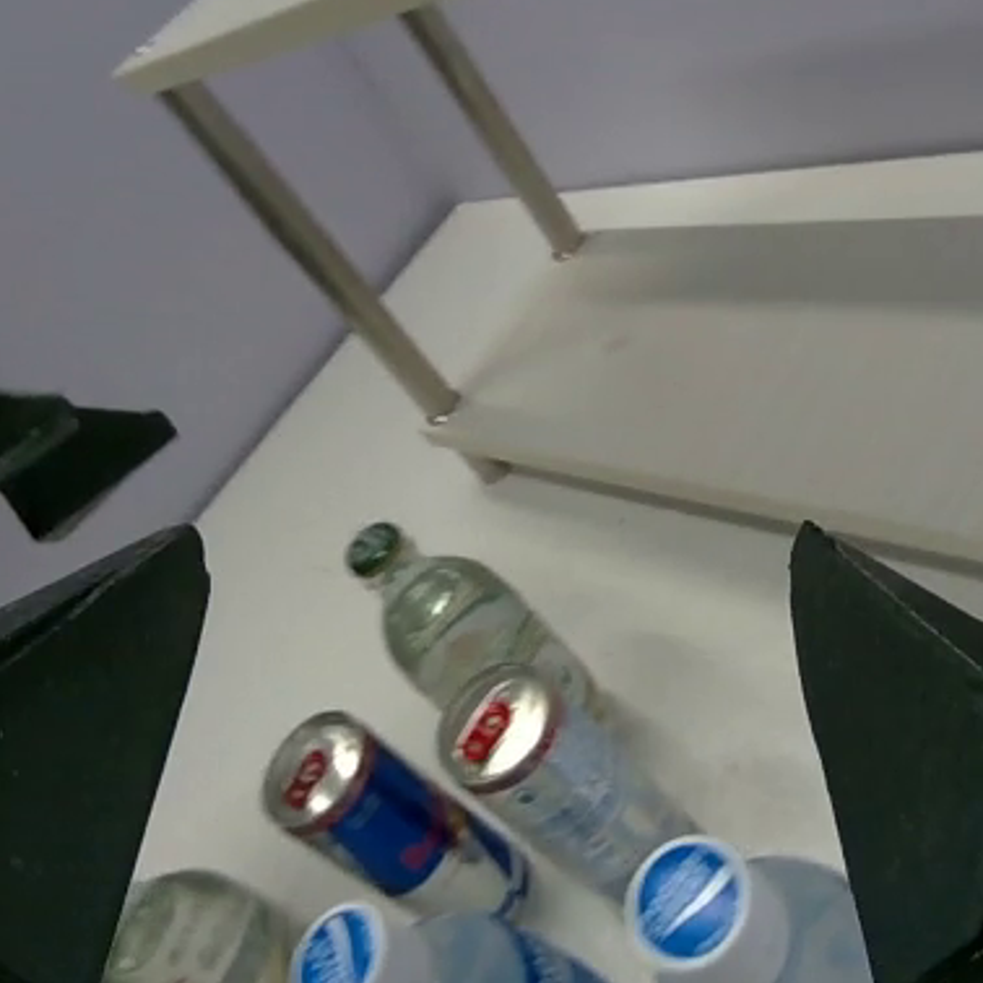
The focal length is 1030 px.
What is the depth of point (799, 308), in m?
0.56
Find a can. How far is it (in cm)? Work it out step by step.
Pixel: (339, 791)
Opposite edges: (361, 875), (433, 786)
Apparent size = sqrt((433 - 361)^2 + (875 - 786)^2) = 114 px
True size ≈ 4.5 cm
Depth = focal length * true size / apparent size = 1030 * 4.5 / 114 = 40.7 cm
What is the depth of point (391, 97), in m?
1.01
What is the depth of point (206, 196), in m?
0.91
